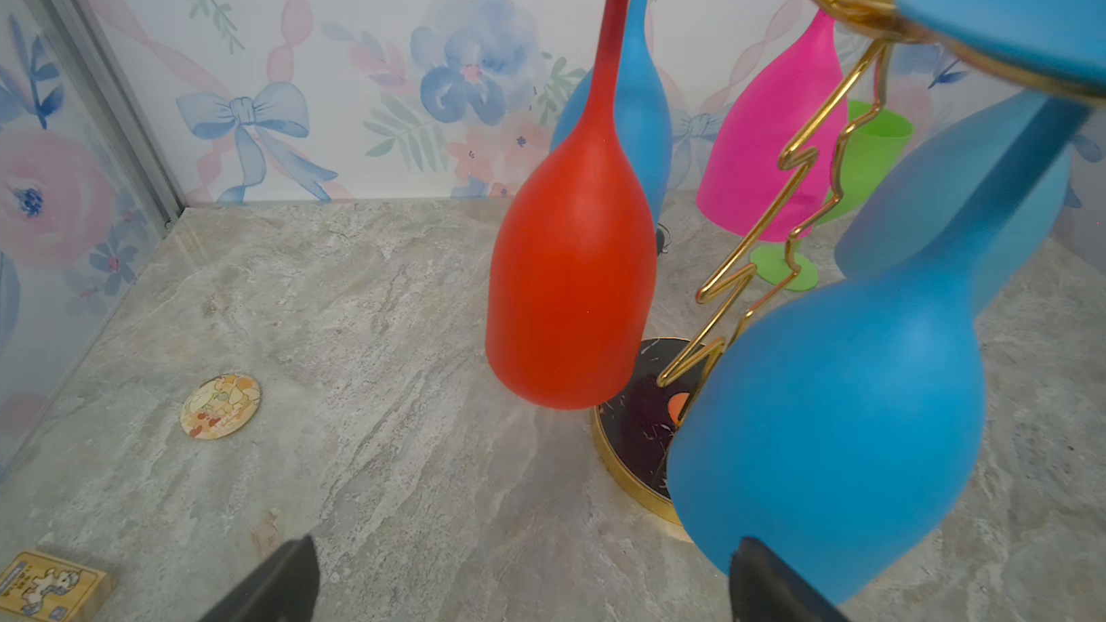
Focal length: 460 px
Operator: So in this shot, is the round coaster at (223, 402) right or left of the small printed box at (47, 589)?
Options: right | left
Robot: right
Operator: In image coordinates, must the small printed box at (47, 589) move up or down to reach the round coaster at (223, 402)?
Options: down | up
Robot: up
